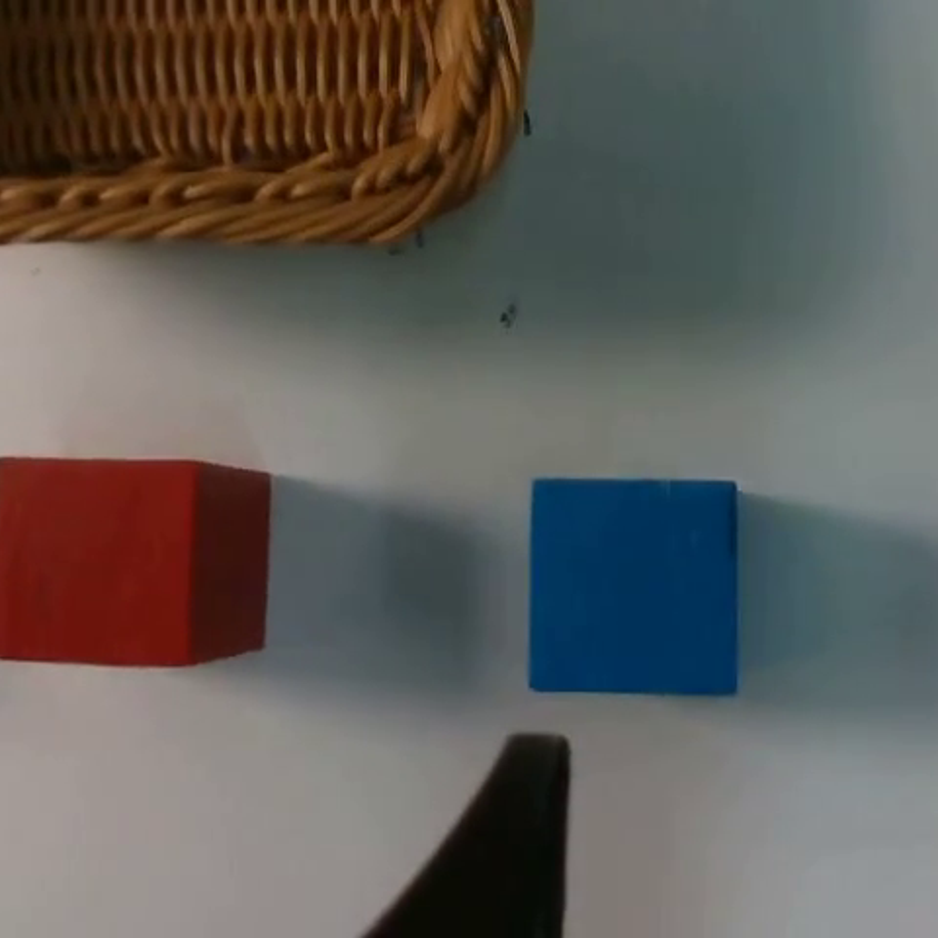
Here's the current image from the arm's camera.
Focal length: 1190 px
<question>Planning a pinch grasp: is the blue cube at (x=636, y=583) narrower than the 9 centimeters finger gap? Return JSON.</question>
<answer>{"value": true}</answer>
